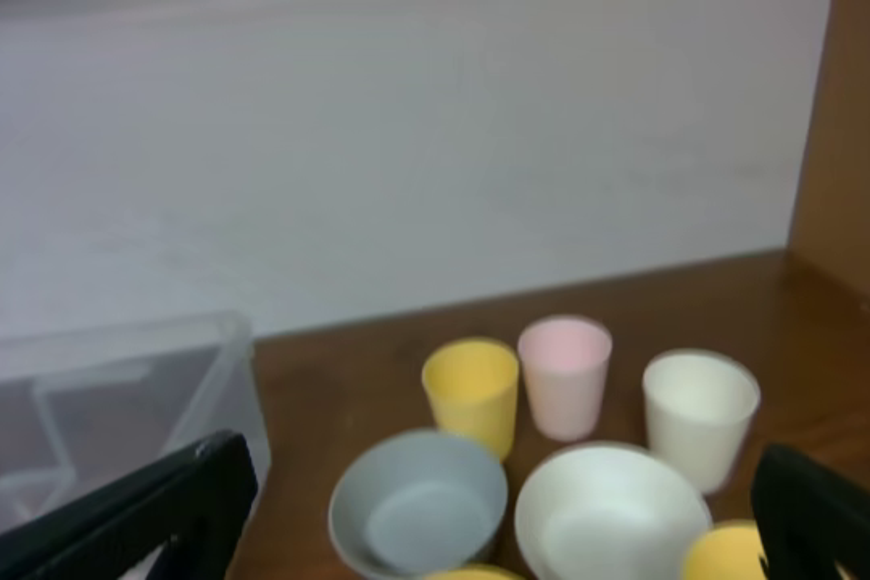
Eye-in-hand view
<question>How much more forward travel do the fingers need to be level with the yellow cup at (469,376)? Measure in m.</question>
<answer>Looks like 0.301 m.</answer>
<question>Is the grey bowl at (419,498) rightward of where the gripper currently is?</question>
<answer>no</answer>
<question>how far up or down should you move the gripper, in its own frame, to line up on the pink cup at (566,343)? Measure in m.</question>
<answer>Move the gripper 0.162 m down.</answer>
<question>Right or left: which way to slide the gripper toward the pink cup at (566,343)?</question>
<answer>From what I can see, right.</answer>
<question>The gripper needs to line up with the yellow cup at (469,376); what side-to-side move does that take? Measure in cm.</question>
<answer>Maybe 2.3 cm left.</answer>
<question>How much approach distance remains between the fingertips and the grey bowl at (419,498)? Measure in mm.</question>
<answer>222 mm forward.</answer>
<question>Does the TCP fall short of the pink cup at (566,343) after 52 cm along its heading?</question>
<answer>no</answer>
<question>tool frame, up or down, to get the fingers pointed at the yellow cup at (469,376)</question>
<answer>The gripper should go down.</answer>
